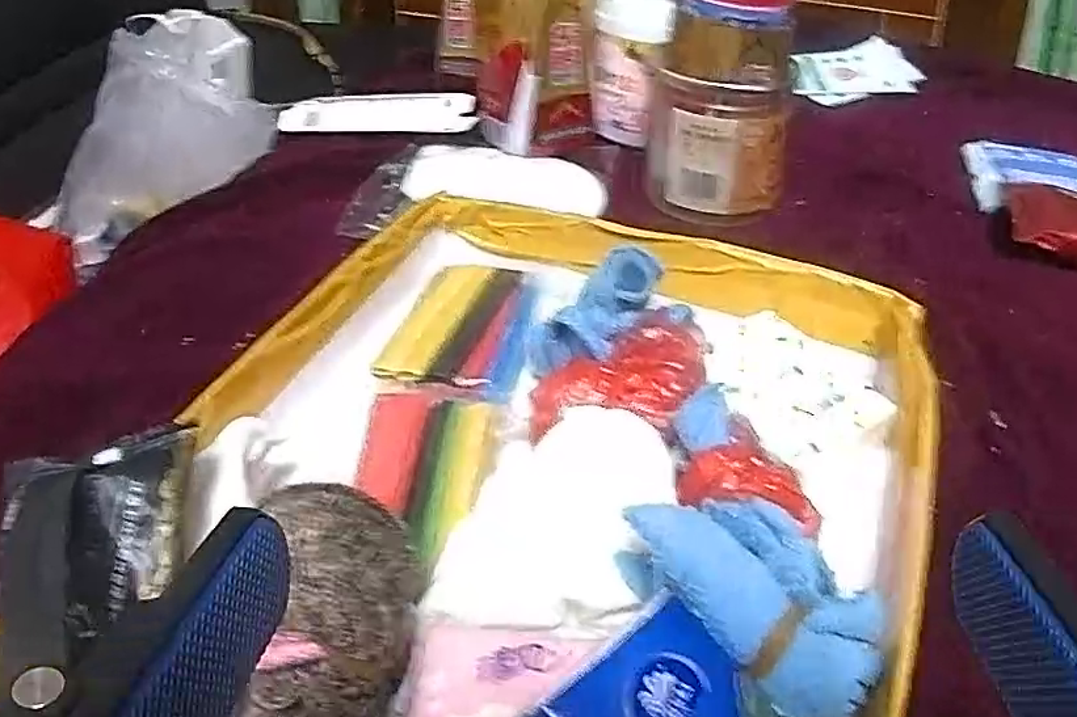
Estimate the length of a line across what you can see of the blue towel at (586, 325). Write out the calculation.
Physical size ~ 5.9 cm
Edges: (543, 374), (650, 256)
Size in pixels = sqrt((650 - 543)**2 + (374 - 256)**2) = 159 px
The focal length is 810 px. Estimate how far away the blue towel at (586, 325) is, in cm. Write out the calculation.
Distance = focal length * physical size / size in pixels = 810 * 5.9 / 159 = 30.1 cm
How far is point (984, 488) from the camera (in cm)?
28.0
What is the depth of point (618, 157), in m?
0.495
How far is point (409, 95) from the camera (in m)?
0.506
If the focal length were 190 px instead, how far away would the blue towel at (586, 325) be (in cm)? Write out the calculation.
Distance = focal length * physical size / size in pixels = 190 * 5.9 / 159 = 7.1 cm
